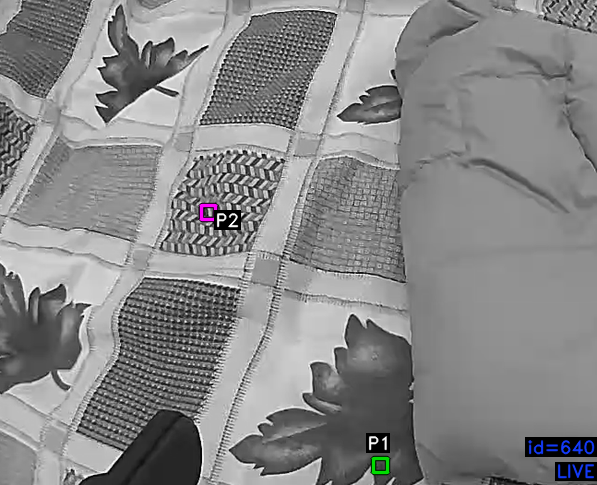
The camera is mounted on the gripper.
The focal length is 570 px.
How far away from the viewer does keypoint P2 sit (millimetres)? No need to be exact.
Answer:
462 millimeters.
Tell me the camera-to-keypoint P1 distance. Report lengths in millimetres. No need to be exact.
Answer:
350 millimeters.
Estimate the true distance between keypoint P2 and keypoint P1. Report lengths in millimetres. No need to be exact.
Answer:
238 millimeters.
